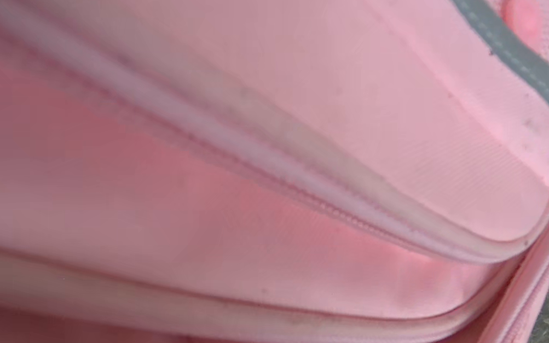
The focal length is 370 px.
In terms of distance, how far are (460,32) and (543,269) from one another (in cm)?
9.0

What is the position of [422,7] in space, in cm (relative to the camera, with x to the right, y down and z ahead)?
(3.0, -3.1, 7.5)

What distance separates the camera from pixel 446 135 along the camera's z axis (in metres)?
0.080

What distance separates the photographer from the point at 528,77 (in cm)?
9.2

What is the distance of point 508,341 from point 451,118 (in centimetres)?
8.6

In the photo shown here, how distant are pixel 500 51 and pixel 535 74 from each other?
0.017 metres

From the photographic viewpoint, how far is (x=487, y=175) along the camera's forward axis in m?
0.089

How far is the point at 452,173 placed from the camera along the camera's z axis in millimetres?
82

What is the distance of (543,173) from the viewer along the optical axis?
10.2 cm

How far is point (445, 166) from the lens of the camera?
0.265 feet

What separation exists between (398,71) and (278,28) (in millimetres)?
26

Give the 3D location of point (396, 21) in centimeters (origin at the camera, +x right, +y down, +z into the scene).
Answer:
(2.4, -2.7, 7.3)

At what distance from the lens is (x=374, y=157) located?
0.071 metres

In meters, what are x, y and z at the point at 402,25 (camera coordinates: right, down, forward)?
(0.026, -0.027, 0.074)

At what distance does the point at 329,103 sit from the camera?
66 millimetres

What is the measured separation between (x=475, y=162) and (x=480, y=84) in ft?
0.057

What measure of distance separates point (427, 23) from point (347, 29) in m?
0.021

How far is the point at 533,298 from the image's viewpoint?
11.7 centimetres
